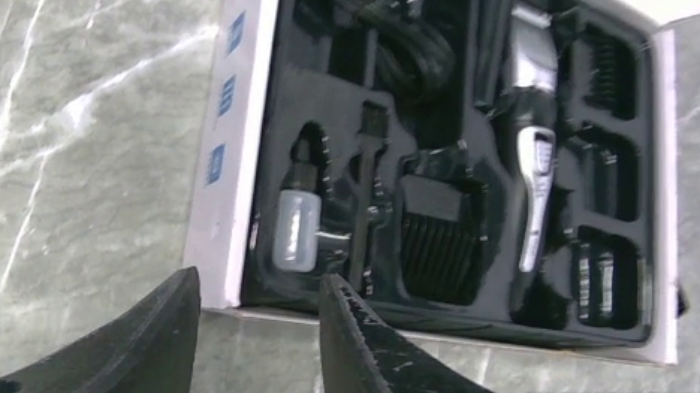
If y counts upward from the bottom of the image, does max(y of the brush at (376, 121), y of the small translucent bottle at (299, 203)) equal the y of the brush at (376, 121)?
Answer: yes
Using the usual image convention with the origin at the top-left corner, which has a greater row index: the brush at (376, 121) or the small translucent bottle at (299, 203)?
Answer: the small translucent bottle
